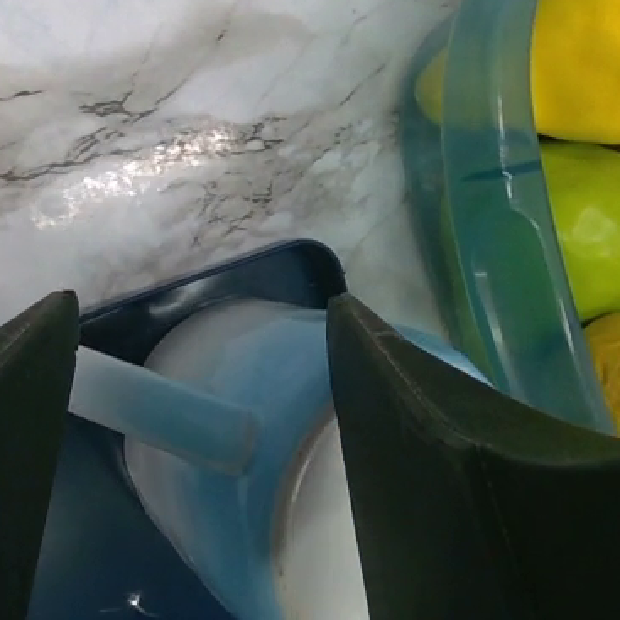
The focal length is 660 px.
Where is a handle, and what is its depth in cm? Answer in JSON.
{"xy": [208, 429], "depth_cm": 14.3}
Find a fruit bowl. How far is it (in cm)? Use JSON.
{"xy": [482, 213], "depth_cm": 17.9}
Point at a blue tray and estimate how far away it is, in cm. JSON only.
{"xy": [107, 568], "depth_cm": 21.3}
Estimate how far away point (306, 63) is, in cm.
24.4
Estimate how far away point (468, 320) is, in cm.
19.7
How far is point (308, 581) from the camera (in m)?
0.14
